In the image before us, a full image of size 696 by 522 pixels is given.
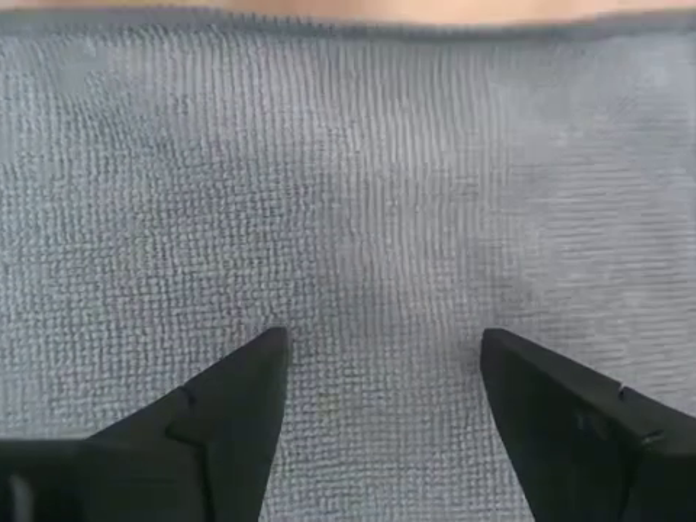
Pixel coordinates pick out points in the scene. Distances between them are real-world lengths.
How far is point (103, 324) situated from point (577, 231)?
11.8 cm

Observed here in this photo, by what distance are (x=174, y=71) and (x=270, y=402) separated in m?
0.081

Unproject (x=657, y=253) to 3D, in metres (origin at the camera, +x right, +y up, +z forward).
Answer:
(0.079, 0.002, 0.120)

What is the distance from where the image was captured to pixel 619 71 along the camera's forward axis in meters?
0.120

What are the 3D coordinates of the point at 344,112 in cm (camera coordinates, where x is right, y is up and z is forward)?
(-0.1, 3.6, 11.5)

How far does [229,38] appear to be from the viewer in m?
0.114

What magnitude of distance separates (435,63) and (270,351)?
0.081 meters

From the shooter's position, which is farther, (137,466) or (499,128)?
(499,128)

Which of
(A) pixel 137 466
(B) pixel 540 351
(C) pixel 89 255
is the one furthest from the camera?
(C) pixel 89 255

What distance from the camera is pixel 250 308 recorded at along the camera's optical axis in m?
0.113

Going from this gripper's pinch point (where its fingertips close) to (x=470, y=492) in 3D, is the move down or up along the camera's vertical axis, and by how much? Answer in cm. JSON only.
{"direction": "down", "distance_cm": 3.8}

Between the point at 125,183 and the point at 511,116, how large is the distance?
0.314ft

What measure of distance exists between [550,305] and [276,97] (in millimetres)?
85

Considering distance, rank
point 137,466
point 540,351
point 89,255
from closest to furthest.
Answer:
1. point 137,466
2. point 540,351
3. point 89,255

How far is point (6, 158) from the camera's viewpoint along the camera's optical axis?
0.359 feet

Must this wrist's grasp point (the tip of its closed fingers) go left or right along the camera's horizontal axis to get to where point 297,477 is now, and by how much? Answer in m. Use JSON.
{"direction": "left", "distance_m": 0.021}

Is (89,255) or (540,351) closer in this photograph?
(540,351)

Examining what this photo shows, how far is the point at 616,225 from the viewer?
0.120 meters

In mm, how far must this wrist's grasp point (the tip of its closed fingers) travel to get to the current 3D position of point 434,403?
21

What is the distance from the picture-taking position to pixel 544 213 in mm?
118

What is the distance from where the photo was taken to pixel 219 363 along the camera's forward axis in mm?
83

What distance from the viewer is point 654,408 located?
0.068m

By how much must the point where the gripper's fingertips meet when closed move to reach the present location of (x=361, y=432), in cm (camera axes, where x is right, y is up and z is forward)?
(-0.6, -2.3, 0.5)

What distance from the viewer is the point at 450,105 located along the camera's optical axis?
117 mm

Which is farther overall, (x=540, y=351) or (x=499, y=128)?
(x=499, y=128)

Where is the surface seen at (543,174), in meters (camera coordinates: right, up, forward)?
(0.049, 0.022, 0.118)
